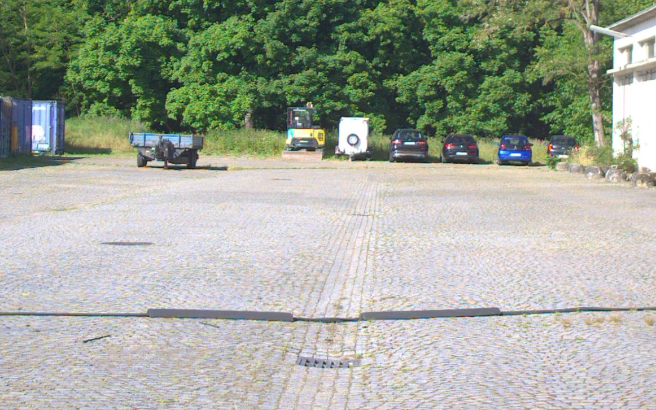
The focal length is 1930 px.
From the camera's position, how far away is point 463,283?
20123mm

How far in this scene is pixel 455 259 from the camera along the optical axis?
23793 millimetres

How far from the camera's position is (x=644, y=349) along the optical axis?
46.1ft

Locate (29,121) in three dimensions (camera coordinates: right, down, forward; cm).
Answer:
(-1213, -335, 7820)

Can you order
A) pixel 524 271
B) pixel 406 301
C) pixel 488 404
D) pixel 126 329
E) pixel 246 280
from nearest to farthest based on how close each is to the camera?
pixel 488 404 < pixel 126 329 < pixel 406 301 < pixel 246 280 < pixel 524 271

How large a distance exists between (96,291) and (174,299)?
0.95 m

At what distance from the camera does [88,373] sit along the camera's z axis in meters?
12.4

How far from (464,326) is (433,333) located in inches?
18.7

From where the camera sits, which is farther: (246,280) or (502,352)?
(246,280)

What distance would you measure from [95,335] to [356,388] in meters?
2.95

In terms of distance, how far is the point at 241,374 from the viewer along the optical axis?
12.6 metres

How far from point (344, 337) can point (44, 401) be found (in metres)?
4.69

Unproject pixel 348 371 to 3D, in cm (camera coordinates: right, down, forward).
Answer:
(14, 117, 1377)

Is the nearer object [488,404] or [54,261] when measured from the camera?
[488,404]

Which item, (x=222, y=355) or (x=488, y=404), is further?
(x=222, y=355)

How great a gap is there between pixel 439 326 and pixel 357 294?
10.9 feet

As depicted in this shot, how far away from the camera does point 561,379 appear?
12.5 m

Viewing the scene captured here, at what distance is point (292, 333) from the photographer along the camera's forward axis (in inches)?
603

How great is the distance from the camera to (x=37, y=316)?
51.3 feet

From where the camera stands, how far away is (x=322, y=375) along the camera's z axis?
42.5 ft

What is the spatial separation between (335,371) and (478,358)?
1.01 meters

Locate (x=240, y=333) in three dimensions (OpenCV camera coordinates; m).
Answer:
(-0.68, 1.00, 15.13)

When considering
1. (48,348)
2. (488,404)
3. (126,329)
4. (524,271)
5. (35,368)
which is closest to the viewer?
(488,404)
